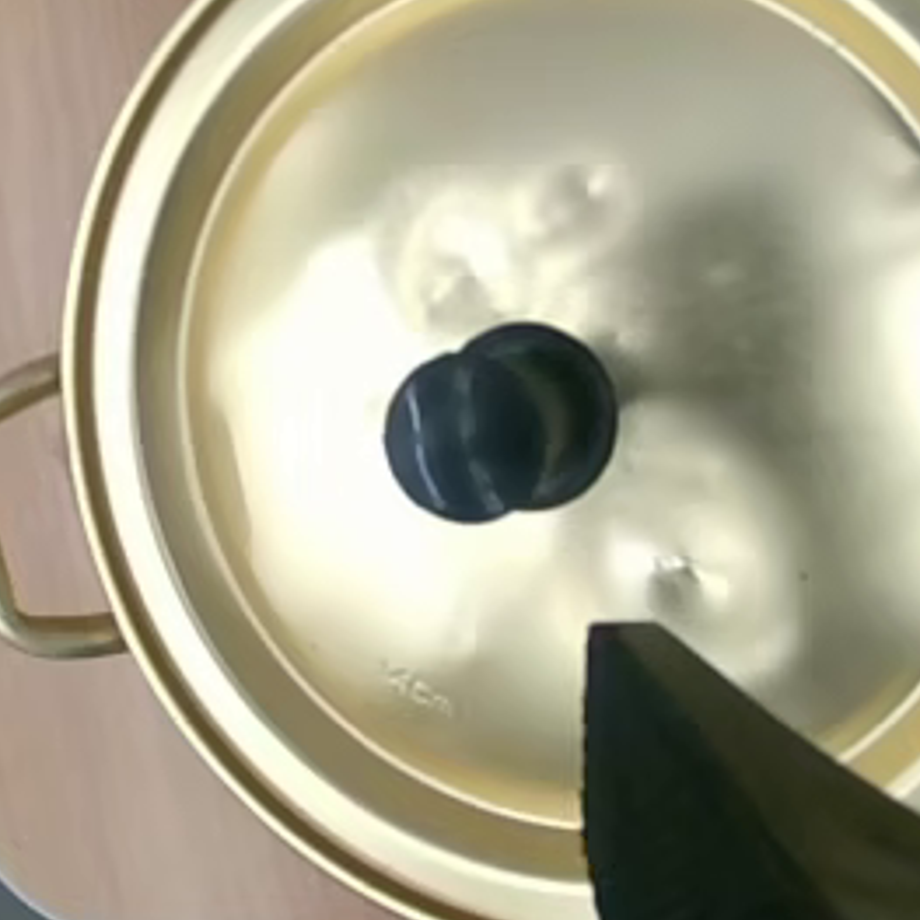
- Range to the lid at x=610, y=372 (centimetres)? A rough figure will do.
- 20 centimetres
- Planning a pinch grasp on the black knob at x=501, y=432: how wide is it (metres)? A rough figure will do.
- 0.03 metres
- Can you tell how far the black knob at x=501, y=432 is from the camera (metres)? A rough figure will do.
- 0.18 metres
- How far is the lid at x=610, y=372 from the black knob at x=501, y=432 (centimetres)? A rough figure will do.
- 3 centimetres
